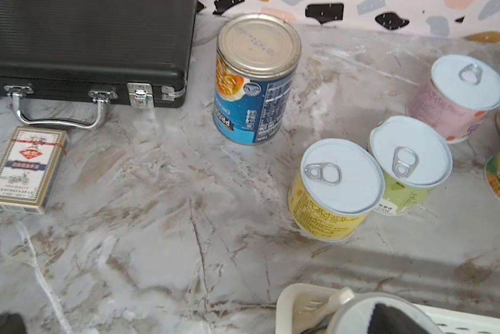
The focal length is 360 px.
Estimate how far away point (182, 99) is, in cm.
43.0
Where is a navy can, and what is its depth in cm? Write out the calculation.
Pixel: (259, 43)
Endpoints: (216, 68), (290, 89)
Size in the image = √((290 − 216)² + (89 − 68)²) = 77 px
Real size ≈ 7.7 cm
Depth = focal length × real size / size in the image = 360 × 7.7 / 77 = 36.0 cm
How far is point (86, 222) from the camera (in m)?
0.367
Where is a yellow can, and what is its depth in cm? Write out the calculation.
Pixel: (337, 189)
Endpoints: (302, 229), (363, 148)
Size in the image = √((363 − 302)² + (229 − 148)²) = 101 px
Real size ≈ 9.3 cm
Depth = focal length × real size / size in the image = 360 × 9.3 / 101 = 33.1 cm
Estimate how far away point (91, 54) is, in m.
0.413
